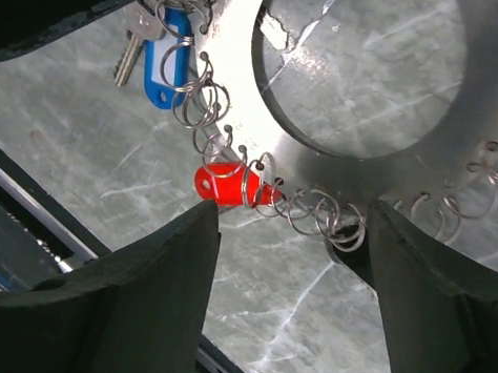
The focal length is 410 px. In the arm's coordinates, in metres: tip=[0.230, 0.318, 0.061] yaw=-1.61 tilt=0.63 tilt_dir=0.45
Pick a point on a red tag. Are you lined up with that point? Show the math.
Red tag: at (225, 190)
Going straight down, the gripper lands at: (326, 169)
Gap right in the image ~ -0.052 m
Gap up in the image ~ -0.017 m
Image right, in the arm's axes = (cos(yaw), sin(yaw)) = (cos(-1.61), sin(-1.61)) = (-0.039, -0.999)
Image up, in the arm's axes = (-sin(yaw), cos(yaw)) = (0.999, -0.039)
Move = gap right * image right + gap up * image up = -0.052 * (-0.039, -0.999) + (-0.017) * (0.999, -0.039) = (-0.015, 0.053) m
New position = tip + move = (0.230, 0.318) + (-0.015, 0.053) = (0.215, 0.371) m
Length of the move = sqrt((-0.015)**2 + 0.053**2) = 0.055 m
Lined up (within 0.02 m)? 0.055 >= 0.02, so no
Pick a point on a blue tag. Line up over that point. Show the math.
Blue tag: at (162, 96)
Going straight down, the gripper lands at: (326, 169)
Gap right in the image ~ -0.085 m
Gap up in the image ~ 0.029 m
Image right, in the arm's axes = (cos(yaw), sin(yaw)) = (cos(-1.61), sin(-1.61)) = (-0.039, -0.999)
Image up, in the arm's axes = (-sin(yaw), cos(yaw)) = (0.999, -0.039)
Move = gap right * image right + gap up * image up = -0.085 * (-0.039, -0.999) + 0.029 * (0.999, -0.039) = (0.032, 0.084) m
New position = tip + move = (0.230, 0.318) + (0.032, 0.084) = (0.262, 0.402) m
Length of the move = sqrt(0.032**2 + 0.084**2) = 0.090 m
Lined up before the move (within 0.02 m)? 0.090 >= 0.02, so no
